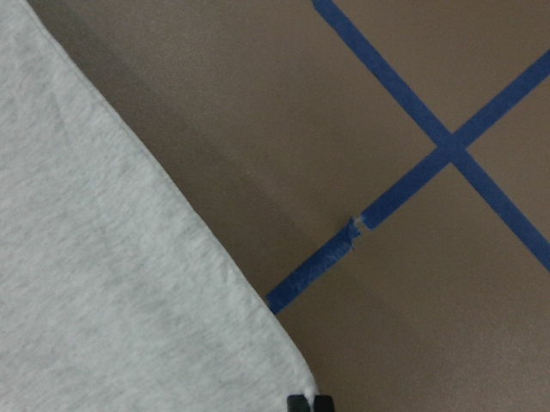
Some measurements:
Along the viewing direction, how far away is the point at [192, 46]?
20.4 cm.

distance camera the point at [529, 124]
20.3 cm.

Could you tell me how far apart the point at [381, 366] and the point at [14, 18] really are?
24.2 cm.

What is the distance between the camera and the point at [498, 166]?
20.0 cm.

Quick one: depth of the point at [381, 366]?
18.6 cm.

At what distance from the camera does the point at [368, 78] appear?
20.4 cm.

Work out how far the point at [328, 34] is from the point at [192, 46].
7.0 cm.

How far into the scene is the point at [14, 18], counting from the camera?
19.1 cm.

